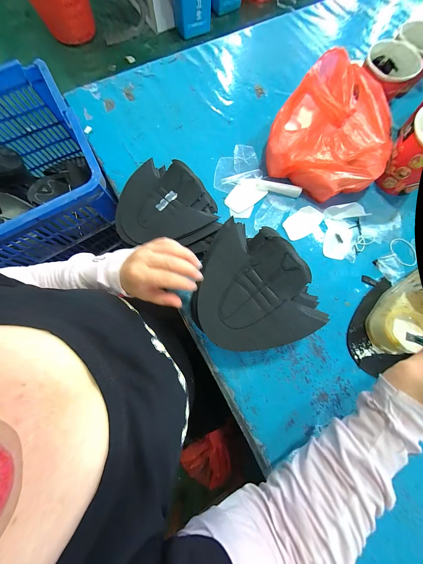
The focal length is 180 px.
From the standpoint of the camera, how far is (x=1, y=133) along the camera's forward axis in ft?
1.693

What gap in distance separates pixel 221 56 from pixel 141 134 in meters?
0.329

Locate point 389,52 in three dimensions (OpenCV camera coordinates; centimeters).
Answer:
(39.8, -51.4, 40.7)

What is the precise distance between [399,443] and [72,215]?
0.640 metres

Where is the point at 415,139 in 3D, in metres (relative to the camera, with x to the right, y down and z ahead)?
(0.369, -0.257, 0.330)

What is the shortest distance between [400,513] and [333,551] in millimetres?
252

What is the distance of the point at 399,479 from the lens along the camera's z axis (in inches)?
11.94

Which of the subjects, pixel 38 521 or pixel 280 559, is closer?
pixel 38 521

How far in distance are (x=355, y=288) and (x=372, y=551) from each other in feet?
1.370

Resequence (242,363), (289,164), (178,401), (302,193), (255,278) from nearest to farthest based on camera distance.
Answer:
(178,401), (255,278), (242,363), (289,164), (302,193)

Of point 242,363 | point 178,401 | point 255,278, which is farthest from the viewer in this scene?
point 242,363

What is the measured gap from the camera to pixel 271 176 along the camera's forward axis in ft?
1.328

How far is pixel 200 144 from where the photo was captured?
434mm

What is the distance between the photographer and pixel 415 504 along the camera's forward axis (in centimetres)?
29.5

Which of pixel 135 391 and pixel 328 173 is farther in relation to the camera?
pixel 328 173

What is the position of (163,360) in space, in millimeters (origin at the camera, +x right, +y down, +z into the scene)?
(-61, 99, 229)

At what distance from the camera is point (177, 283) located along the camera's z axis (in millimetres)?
243

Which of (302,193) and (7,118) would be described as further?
(7,118)

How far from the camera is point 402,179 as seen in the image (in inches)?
14.69

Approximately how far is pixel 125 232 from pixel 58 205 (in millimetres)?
135

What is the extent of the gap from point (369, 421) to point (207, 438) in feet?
2.595

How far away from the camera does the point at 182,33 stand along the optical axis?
55.20 inches

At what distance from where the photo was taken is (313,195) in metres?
0.390
